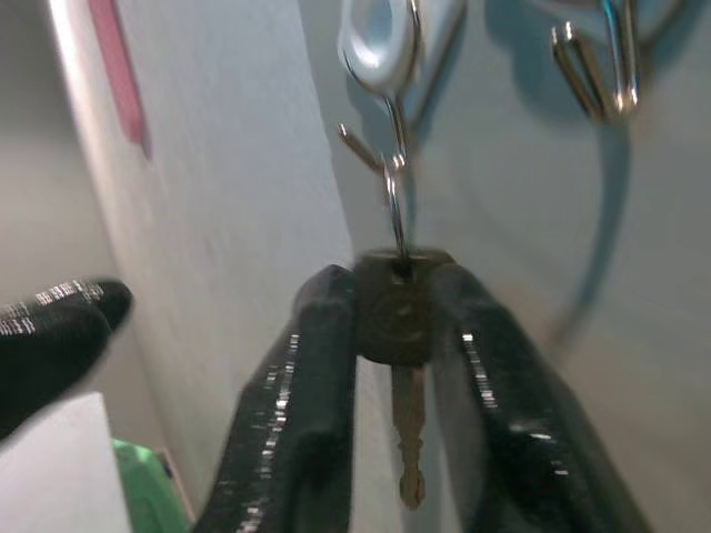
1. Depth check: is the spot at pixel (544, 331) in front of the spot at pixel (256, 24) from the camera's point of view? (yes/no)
Yes
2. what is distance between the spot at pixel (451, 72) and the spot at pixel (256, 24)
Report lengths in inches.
5.4 inches
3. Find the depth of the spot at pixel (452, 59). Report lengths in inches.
4.2 inches
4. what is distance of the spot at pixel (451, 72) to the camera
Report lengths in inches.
4.3 inches
